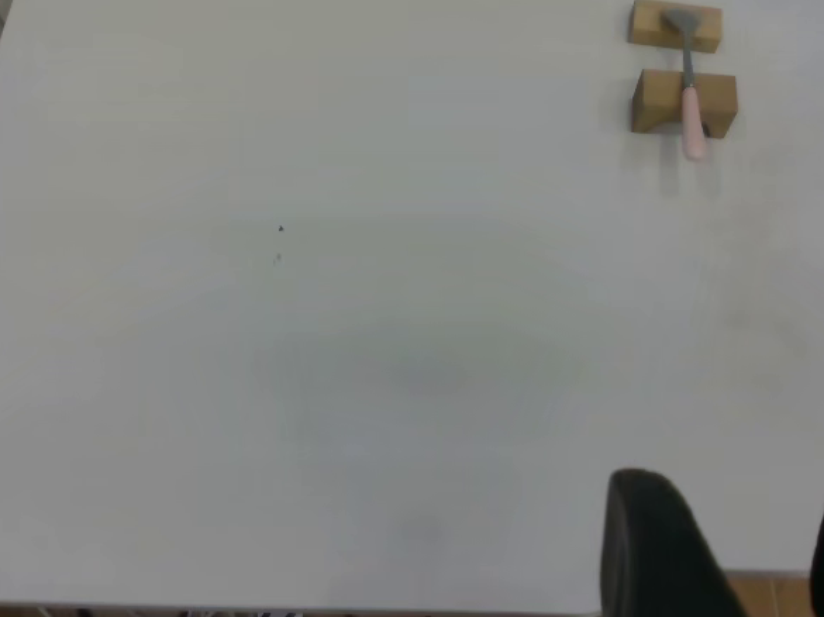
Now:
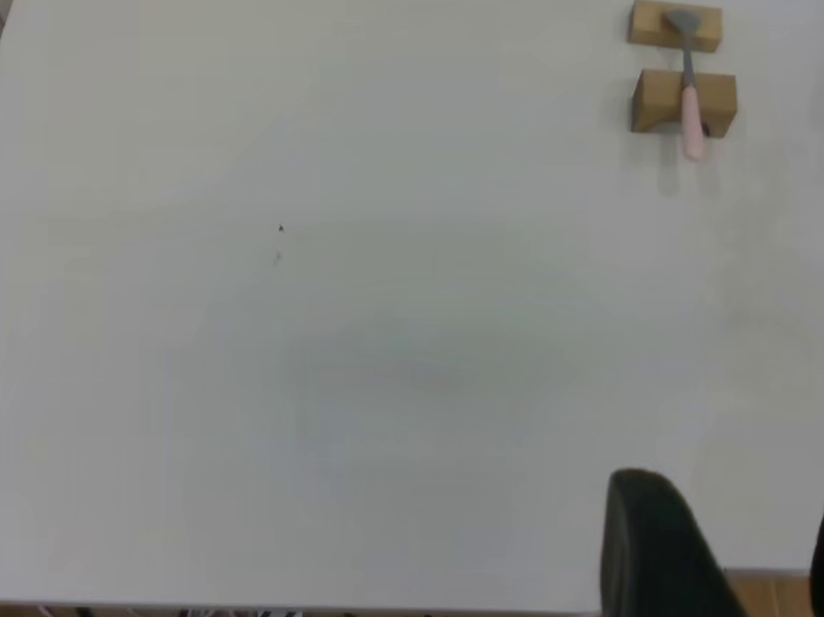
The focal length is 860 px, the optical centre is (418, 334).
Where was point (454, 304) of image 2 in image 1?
[453, 305]
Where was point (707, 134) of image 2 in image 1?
[708, 135]
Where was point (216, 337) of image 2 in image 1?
[215, 337]
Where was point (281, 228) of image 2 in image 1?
[280, 229]
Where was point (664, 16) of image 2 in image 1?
[663, 16]
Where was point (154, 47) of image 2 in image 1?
[153, 47]
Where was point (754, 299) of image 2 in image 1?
[754, 299]
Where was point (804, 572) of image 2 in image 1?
[804, 573]
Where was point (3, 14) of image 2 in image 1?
[3, 13]
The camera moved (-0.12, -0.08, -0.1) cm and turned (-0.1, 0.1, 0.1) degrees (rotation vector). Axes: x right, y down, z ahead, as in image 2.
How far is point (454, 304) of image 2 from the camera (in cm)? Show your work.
Same point in image 1: (453, 305)
Lens distortion: small
Without the rotation = (453, 305) rotated by (0.1, -0.1, -0.1) degrees = (451, 303)
Disparity in x = 451 - 454 = -3 px, too small to triangulate
Depth ≈ 52.6 cm
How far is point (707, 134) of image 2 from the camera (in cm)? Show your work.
Same point in image 1: (708, 135)
Lens distortion: small
Without the rotation = (708, 135) rotated by (0.1, -0.1, -0.1) degrees = (706, 133)
Disparity in x = 706 - 707 = -1 px, too small to triangulate
Depth ≈ 57.3 cm
